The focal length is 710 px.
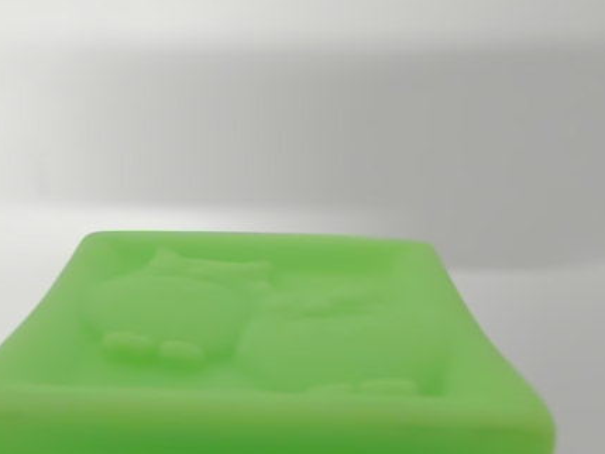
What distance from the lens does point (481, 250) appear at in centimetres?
22.3

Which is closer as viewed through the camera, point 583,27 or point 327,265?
point 327,265

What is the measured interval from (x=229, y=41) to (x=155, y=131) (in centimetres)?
3.4

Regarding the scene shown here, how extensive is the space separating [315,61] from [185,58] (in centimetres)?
3.7

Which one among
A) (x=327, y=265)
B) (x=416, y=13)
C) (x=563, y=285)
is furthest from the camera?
(x=563, y=285)

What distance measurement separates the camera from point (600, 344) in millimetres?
233

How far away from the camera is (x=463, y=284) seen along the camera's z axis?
0.226 m

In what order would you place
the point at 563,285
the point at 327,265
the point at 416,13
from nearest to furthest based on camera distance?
the point at 327,265
the point at 416,13
the point at 563,285

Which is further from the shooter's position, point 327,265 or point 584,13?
point 584,13

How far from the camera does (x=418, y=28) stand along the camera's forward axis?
0.206 meters

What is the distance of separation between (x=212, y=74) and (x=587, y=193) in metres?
0.117

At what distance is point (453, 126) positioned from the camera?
0.213 m

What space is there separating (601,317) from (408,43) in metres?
0.106

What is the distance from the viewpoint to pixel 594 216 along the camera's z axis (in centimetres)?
22.2

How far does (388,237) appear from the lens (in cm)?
22.1

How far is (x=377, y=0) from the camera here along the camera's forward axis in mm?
203

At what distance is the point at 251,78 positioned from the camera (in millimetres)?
207

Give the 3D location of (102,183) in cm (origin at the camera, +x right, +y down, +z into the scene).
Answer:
(-6.0, -1.3, 21.3)

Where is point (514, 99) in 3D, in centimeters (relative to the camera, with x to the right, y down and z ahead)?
(6.1, -3.7, 21.2)

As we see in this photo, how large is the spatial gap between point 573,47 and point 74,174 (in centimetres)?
14.9

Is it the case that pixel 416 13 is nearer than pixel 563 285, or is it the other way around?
pixel 416 13

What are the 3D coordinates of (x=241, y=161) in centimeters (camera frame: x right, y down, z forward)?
(-1.8, -2.0, 21.3)

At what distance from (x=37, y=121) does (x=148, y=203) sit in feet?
0.131
